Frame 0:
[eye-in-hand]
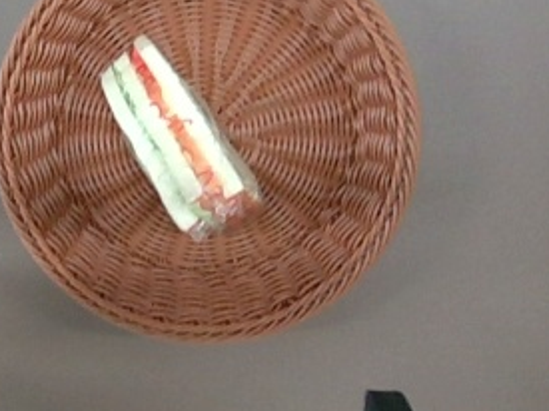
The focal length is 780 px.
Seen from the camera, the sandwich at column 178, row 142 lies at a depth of 48.1 cm.
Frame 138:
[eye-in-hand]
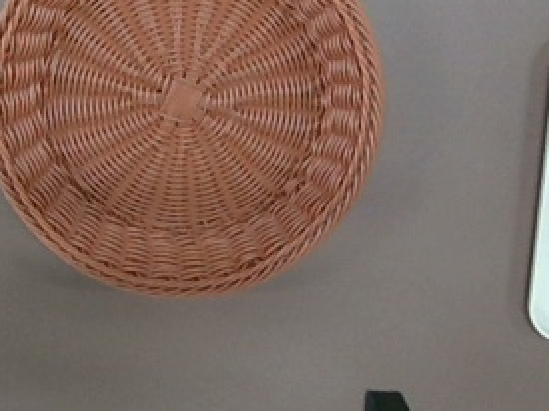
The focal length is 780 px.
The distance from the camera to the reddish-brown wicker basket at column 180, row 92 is 59.3 cm.
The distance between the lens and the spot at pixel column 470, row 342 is 69.2 cm.
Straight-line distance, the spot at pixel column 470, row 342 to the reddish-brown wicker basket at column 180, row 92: 32.9 cm.
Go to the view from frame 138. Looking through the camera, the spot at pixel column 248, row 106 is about 60.2 cm away.
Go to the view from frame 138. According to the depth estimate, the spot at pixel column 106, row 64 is 58.2 cm from the camera.
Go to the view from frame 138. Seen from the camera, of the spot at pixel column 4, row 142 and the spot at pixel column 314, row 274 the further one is the spot at pixel column 314, row 274.
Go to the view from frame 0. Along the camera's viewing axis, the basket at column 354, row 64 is 54.8 cm out.
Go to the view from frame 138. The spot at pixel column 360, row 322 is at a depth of 67.5 cm.
